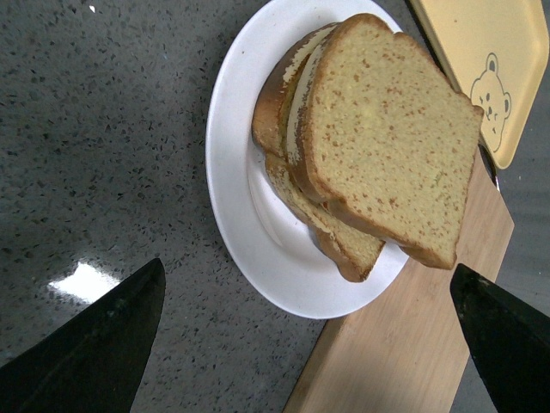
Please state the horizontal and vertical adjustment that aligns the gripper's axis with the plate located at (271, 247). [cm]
You'd move 1.2 centimeters left and 3.4 centimeters down.

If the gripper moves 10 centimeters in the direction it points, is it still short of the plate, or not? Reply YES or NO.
NO

